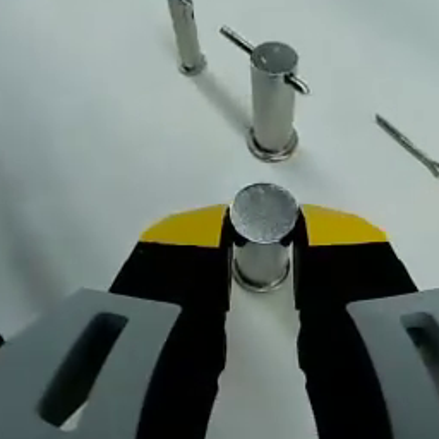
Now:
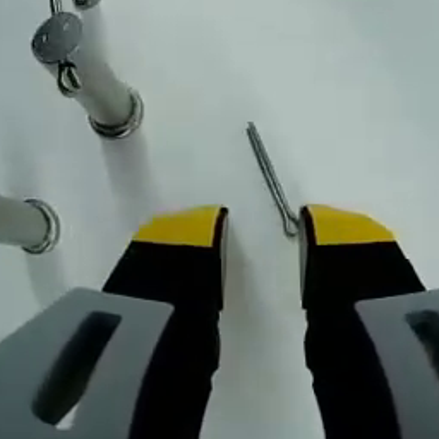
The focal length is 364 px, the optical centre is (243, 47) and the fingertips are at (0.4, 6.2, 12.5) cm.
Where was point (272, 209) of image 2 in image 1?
[422, 167]
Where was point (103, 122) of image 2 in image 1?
[273, 149]
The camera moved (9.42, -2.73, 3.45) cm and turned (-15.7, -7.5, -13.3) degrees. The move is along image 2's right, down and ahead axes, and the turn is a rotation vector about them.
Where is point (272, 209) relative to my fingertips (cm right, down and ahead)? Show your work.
Same point in image 1: (422, 167)
Lens distortion: too large to triangulate
Estimated depth ≈ 14.0 cm
Right of the camera ≈ 1.2 cm
Down from the camera ≈ 6.8 cm
From the fingertips = (right, down, depth) − fingertips = (1.2, 6.8, 14.0) − (0.4, 6.2, 12.5) = (0.8, 0.6, 1.5) cm
Between the fingers? maybe
